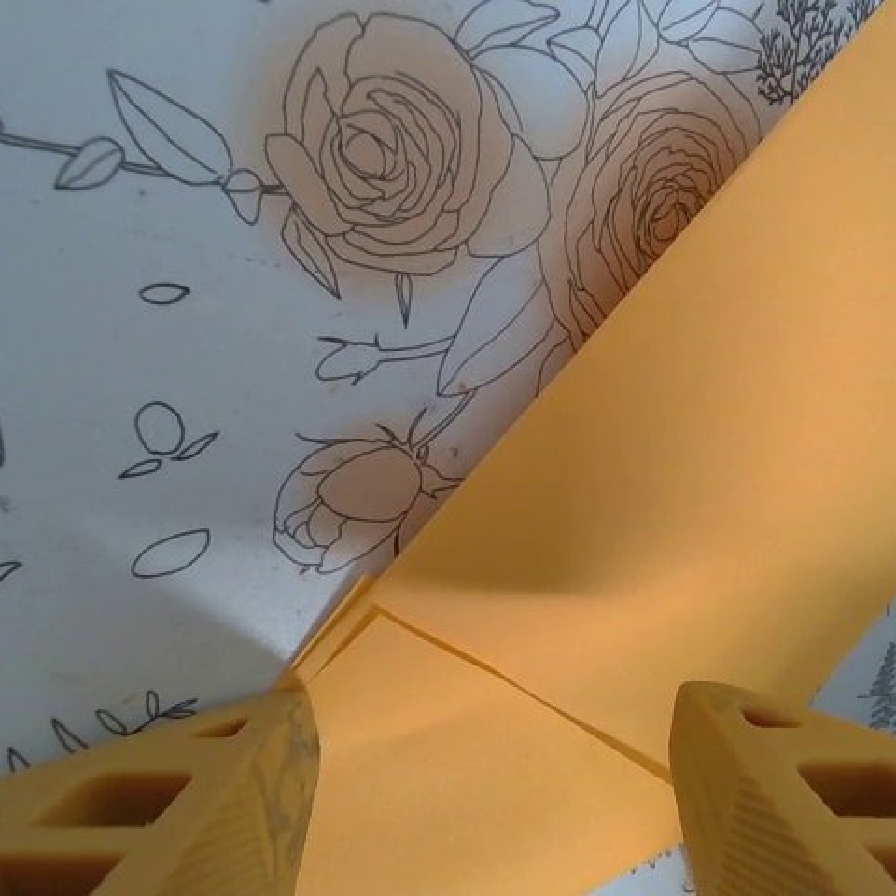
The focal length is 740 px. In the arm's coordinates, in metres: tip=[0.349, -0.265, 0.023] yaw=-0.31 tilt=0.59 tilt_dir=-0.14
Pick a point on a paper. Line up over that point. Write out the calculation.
Paper: at (639, 546)
Going straight down, the gripper lands at: (448, 679)
Offset right in the image ≈ 0.033 m
Offset up in the image ≈ 0.013 m
Image right, in the arm's axes = (cos(yaw), sin(yaw)) = (cos(-0.31), sin(-0.31)) = (0.952, -0.305)
Image up, in the arm's axes = (-sin(yaw), cos(yaw)) = (0.305, 0.952)
Move = offset right × image right + offset up × image up = 0.033 × (0.952, -0.305) + 0.013 × (0.305, 0.952) = (0.035, 0.002) m
Target = tip + move = (0.349, -0.265) + (0.035, 0.002) = (0.384, -0.263) m
Distance to move = √(0.035² + 0.002²) = 0.035 m
Lined up to begin with (within 0.02 m)? 0.035 ≥ 0.02, so no
